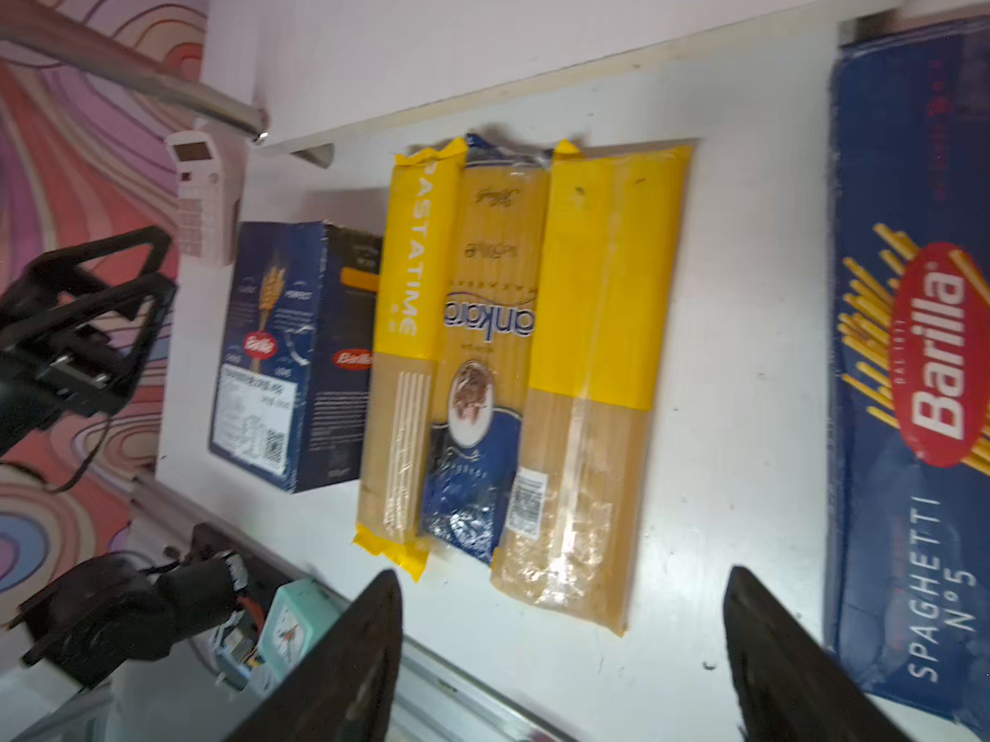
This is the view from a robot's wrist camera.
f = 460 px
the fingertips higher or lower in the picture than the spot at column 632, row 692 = higher
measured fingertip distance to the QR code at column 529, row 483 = 0.190 m
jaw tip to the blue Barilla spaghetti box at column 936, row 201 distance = 0.210 m
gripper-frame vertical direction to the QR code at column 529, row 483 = down
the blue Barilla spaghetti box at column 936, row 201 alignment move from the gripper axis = right: 0.160 m, up: 0.048 m
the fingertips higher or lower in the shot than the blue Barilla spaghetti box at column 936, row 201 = lower
